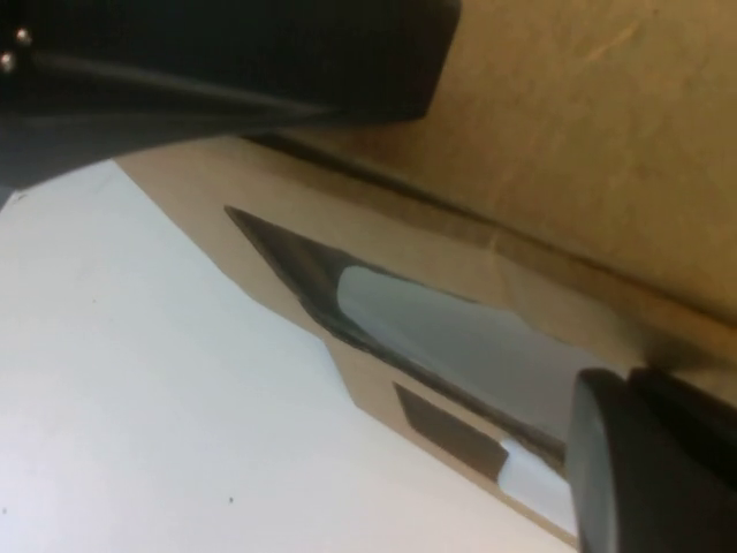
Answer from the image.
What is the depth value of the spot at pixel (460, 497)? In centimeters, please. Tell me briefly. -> The depth of the spot at pixel (460, 497) is 39 cm.
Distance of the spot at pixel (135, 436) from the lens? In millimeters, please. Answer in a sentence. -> The spot at pixel (135, 436) lies at roughly 475 mm from the camera.
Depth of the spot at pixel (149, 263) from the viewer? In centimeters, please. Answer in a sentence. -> Looking through the camera, the spot at pixel (149, 263) is about 55 cm away.
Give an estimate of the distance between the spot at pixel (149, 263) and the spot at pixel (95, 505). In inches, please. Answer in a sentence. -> In the real scene, the spot at pixel (149, 263) and the spot at pixel (95, 505) are separated by 7 in, point to point.
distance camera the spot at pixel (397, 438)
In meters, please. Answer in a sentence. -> The range from the camera to the spot at pixel (397, 438) is 0.42 m.
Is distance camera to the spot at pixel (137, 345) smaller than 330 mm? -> no
